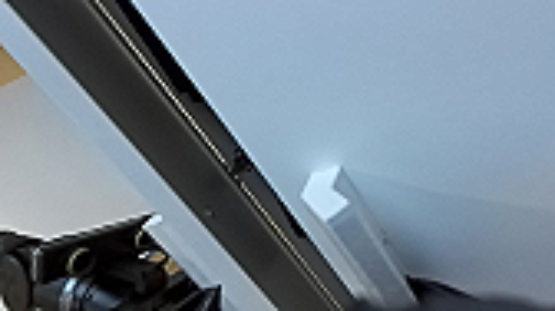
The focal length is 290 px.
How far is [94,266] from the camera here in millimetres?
227

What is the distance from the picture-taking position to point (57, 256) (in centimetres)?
20.8

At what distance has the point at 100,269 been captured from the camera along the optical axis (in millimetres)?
233

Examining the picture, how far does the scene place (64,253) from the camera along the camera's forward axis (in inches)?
8.30

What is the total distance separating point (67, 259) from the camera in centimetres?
21.2

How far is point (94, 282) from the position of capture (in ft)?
0.759

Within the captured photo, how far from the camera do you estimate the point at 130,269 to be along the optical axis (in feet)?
0.762
